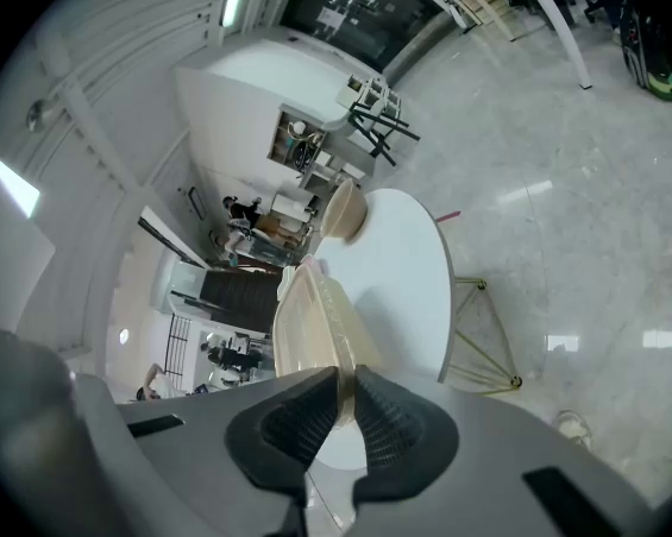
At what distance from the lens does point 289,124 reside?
6.025 ft

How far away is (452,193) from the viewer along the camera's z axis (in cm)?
101.2

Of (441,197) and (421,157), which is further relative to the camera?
(421,157)

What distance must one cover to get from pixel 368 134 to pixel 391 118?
0.573m

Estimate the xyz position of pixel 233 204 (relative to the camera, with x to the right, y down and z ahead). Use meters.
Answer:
(-2.054, -1.290, 3.295)

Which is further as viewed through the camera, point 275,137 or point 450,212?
point 275,137

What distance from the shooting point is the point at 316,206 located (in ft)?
10.913

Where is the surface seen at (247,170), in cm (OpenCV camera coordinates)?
(-168.4, -188.0, 306.4)

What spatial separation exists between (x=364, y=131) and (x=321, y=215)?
5.144 feet

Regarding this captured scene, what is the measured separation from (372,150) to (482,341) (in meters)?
2.572

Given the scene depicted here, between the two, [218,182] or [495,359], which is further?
[218,182]

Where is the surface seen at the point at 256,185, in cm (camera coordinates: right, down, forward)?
(-167.8, -174.5, 348.6)

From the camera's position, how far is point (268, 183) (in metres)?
3.354

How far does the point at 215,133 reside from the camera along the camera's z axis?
7.417 ft

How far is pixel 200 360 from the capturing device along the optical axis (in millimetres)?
5806

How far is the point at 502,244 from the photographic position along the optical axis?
2.155 feet

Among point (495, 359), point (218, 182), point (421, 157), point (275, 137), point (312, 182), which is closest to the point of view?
point (495, 359)

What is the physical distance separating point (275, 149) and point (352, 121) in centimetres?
158.3

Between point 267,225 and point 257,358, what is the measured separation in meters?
3.301

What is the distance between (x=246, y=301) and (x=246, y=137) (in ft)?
14.479

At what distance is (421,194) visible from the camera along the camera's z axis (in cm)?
129.0

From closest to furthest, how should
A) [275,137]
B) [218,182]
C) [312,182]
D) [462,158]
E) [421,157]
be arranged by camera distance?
1. [462,158]
2. [421,157]
3. [275,137]
4. [312,182]
5. [218,182]

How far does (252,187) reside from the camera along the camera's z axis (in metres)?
3.536
